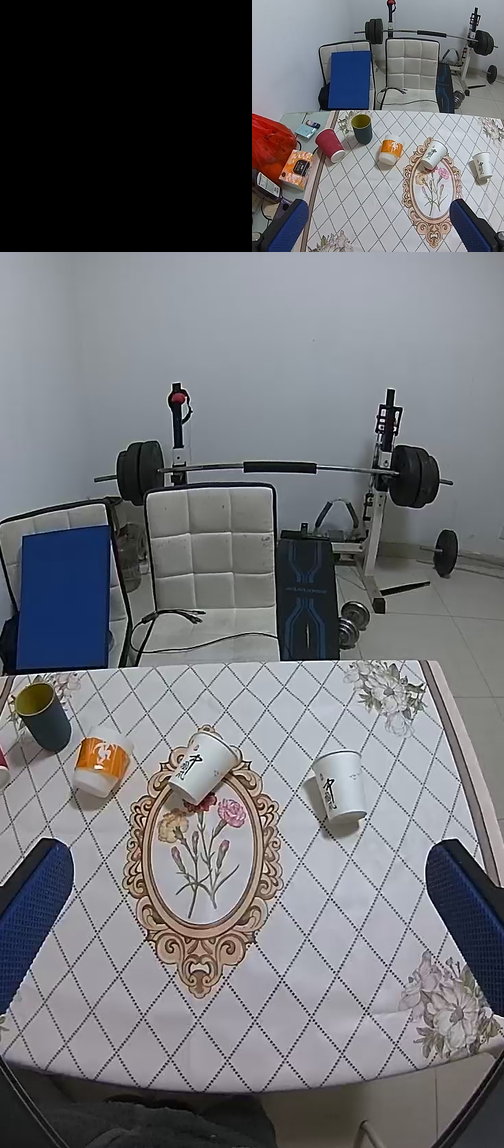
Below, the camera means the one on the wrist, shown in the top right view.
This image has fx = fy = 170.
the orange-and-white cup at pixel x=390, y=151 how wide 3 in
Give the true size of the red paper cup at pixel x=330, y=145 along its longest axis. 5 in
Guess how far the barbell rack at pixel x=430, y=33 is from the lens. 59 in
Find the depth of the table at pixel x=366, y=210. 20 in
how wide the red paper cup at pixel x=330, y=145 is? 3 in
